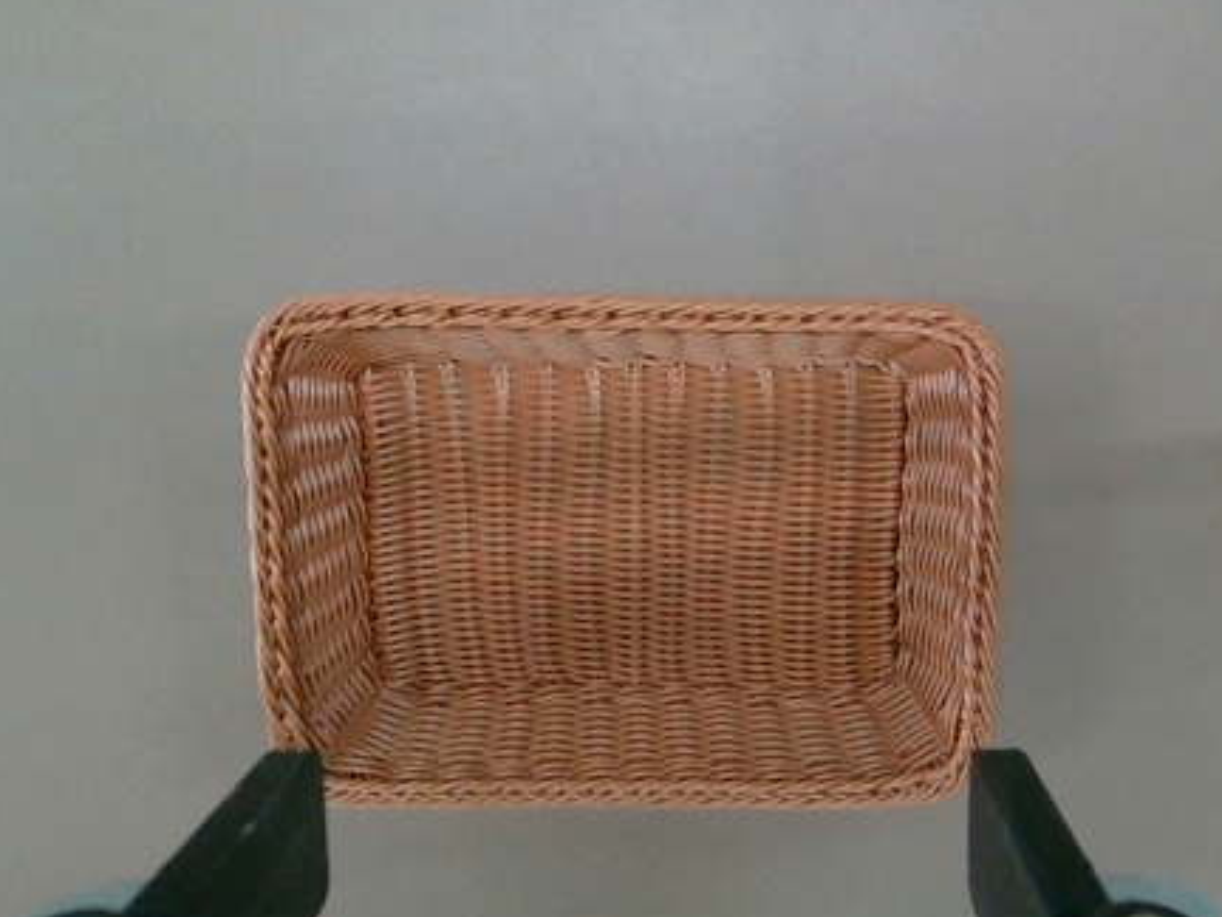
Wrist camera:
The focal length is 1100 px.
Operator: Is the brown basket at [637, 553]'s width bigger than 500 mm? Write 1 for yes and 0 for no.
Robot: 0
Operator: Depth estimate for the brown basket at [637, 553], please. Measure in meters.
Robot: 0.567 m.
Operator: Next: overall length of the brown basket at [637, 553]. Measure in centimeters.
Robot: 34.5 cm.
